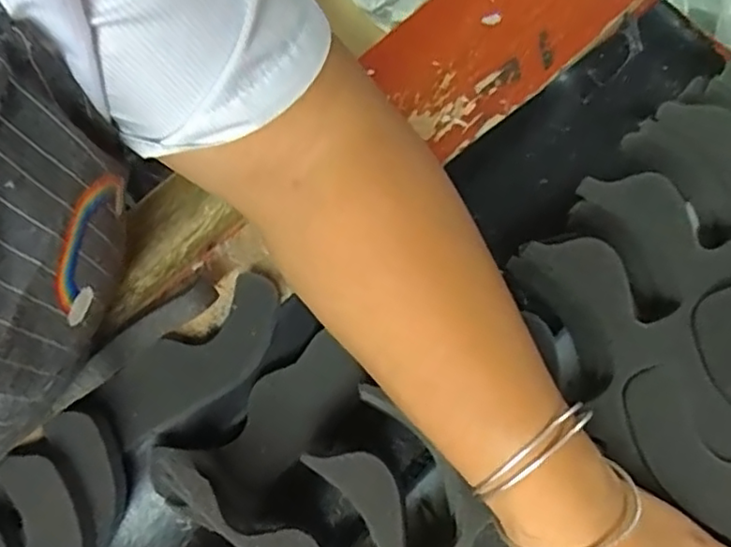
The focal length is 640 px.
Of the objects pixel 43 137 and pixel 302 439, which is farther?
pixel 302 439

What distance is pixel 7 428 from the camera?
256 mm

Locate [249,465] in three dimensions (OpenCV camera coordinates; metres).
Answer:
(-0.067, 0.112, 0.374)

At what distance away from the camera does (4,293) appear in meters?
0.218

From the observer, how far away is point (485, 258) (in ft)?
0.977

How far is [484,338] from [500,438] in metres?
0.043

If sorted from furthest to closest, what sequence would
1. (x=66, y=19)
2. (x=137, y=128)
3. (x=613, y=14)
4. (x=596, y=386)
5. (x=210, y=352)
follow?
1. (x=613, y=14)
2. (x=210, y=352)
3. (x=596, y=386)
4. (x=137, y=128)
5. (x=66, y=19)

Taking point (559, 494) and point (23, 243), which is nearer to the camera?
point (23, 243)

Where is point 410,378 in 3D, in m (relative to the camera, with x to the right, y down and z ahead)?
(0.020, 0.047, 0.283)

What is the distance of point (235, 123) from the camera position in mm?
252

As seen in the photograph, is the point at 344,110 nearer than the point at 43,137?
No

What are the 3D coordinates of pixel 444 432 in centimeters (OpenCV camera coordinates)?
(3.5, 7.1, 28.6)

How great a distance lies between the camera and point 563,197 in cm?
45.2

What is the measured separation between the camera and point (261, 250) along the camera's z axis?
1.405ft

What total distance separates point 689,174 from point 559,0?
17.0 centimetres

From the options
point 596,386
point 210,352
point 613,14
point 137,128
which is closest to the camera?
point 137,128

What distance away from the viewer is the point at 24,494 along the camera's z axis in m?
0.345

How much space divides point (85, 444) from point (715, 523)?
0.330 meters

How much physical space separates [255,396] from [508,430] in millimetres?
179

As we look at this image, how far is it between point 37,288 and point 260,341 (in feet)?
0.560

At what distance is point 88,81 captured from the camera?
0.760 feet

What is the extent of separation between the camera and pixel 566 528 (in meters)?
0.266

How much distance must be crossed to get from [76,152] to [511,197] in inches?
12.02
